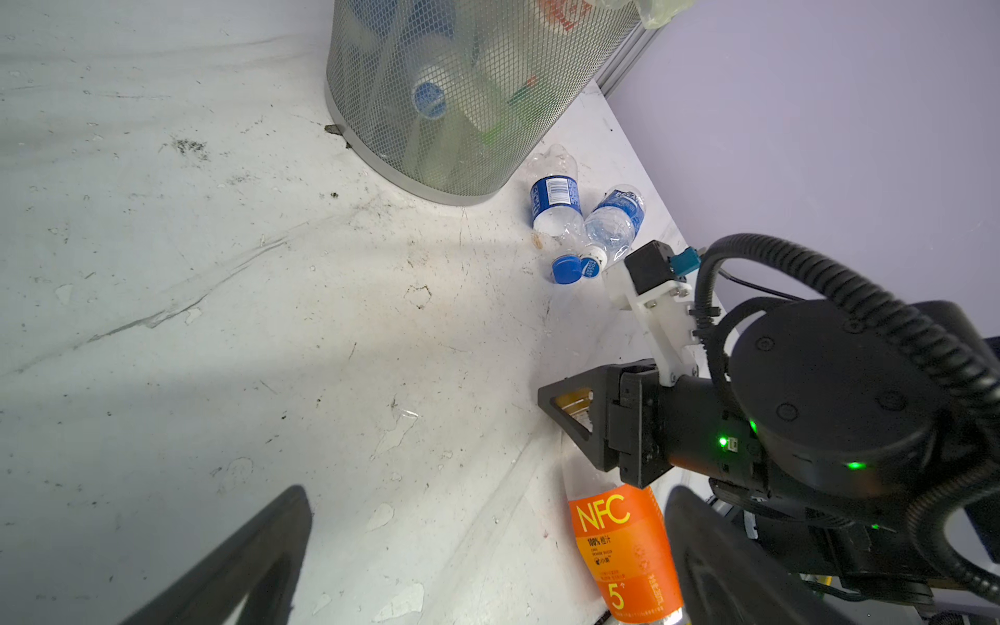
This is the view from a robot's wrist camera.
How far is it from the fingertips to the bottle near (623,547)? 20.4 centimeters
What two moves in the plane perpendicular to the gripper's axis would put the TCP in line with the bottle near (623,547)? 9.4 centimeters right; 16.0 centimeters down
